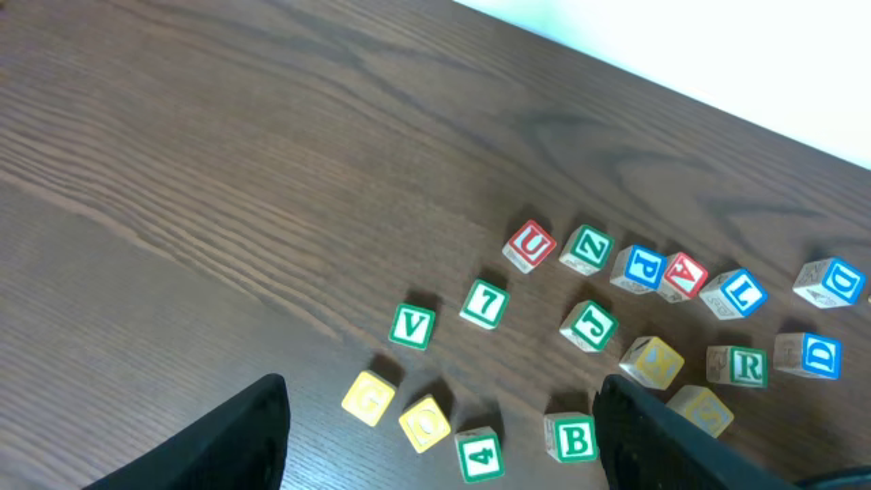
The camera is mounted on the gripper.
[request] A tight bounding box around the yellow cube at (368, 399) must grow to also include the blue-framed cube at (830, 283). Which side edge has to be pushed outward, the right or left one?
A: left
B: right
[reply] B: right
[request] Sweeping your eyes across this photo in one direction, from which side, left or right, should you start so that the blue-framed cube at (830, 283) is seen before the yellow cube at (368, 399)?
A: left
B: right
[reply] B: right
